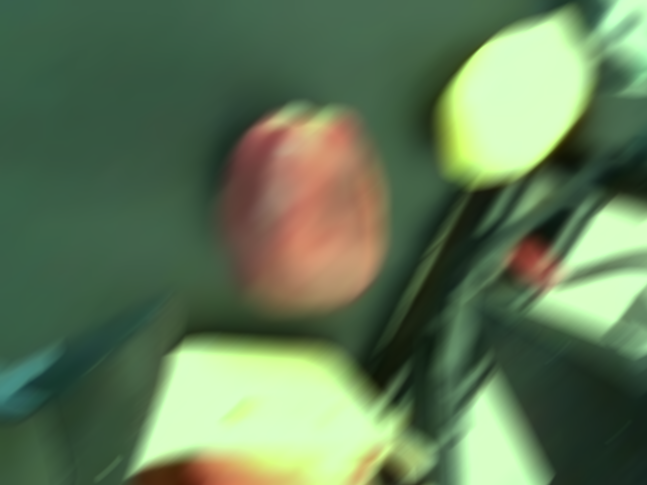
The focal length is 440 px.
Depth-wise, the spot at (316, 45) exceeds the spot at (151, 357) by 92 mm.
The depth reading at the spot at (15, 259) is 178 mm.
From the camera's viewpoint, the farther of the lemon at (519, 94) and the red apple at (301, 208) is the lemon.
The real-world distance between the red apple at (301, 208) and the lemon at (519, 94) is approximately 103 mm.
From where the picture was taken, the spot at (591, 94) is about 198 mm away.
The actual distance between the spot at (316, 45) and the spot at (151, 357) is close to 144 mm.
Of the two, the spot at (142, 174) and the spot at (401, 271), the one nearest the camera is the spot at (142, 174).
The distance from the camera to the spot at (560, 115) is 188 mm.
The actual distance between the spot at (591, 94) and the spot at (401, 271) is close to 121 mm.
